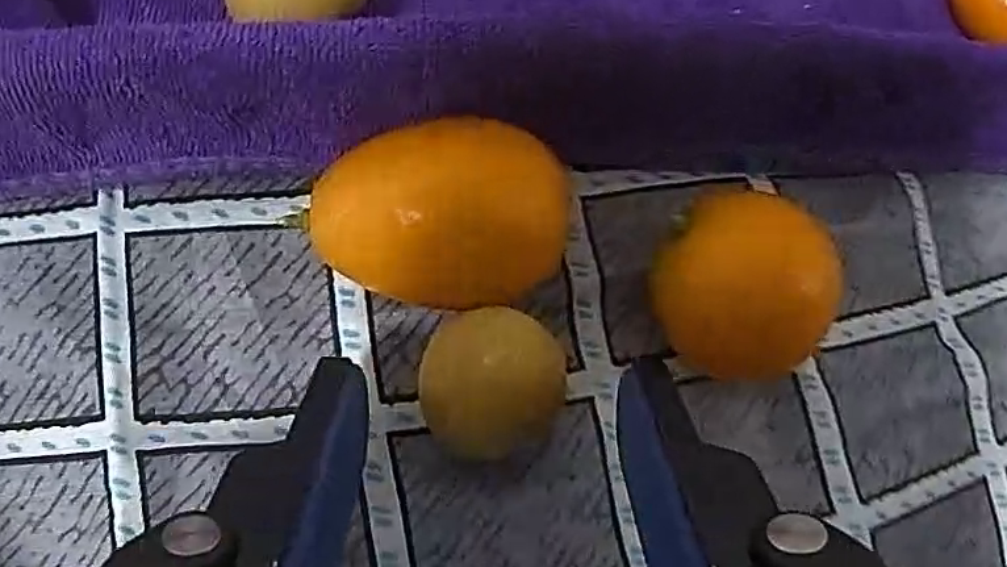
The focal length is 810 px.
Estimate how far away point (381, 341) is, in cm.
13.7
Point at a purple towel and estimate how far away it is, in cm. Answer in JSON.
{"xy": [572, 79], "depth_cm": 13.1}
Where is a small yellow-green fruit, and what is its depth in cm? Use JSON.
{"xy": [493, 382], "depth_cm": 12.0}
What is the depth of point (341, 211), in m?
0.124
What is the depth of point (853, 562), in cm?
7.0
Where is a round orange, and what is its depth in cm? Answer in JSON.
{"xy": [746, 286], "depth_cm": 12.8}
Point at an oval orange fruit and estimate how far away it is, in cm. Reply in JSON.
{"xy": [441, 207], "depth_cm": 12.2}
